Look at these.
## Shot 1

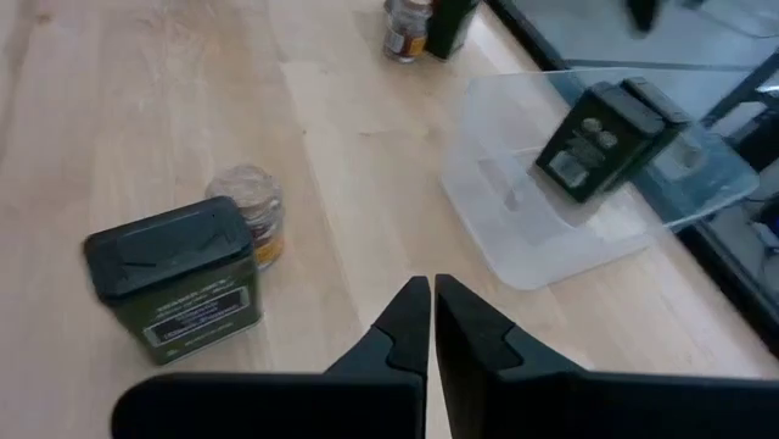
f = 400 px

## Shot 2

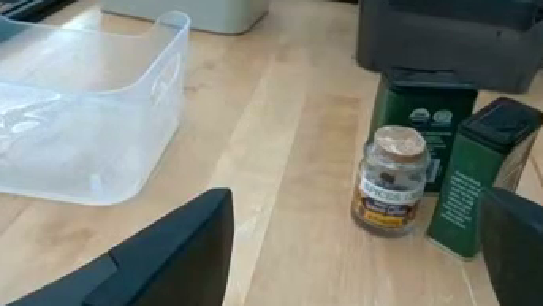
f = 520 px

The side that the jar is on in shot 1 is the left.
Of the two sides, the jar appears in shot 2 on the right.
